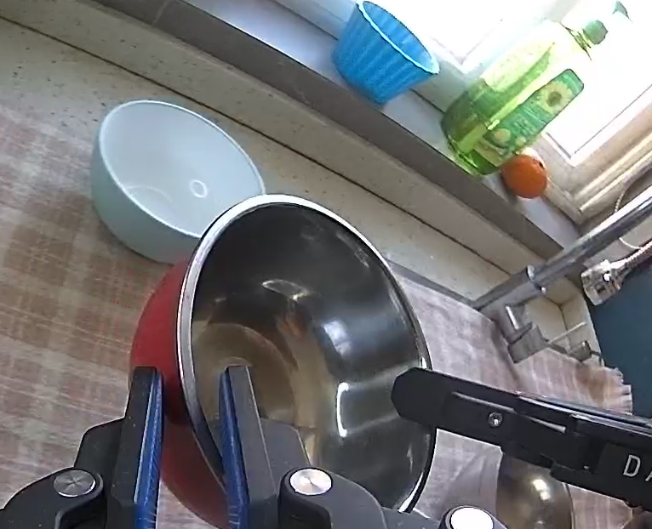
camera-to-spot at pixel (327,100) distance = 0.517 m
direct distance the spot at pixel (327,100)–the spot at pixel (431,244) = 0.232 m
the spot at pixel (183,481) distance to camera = 0.125 m
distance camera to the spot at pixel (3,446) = 0.201 m
